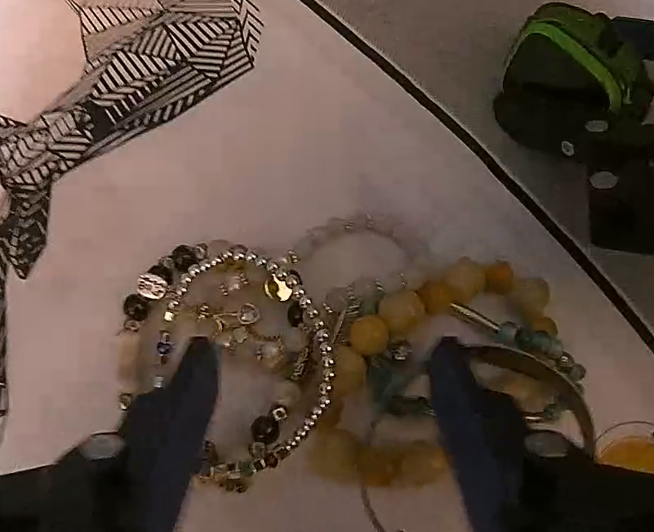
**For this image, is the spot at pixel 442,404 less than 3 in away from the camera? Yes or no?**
no

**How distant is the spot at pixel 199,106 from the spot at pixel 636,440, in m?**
It comes to 0.188 m.

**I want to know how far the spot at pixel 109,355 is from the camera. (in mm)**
135 mm or so.

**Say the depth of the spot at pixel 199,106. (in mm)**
It's 167 mm away.

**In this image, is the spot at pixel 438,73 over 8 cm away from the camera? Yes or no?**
yes

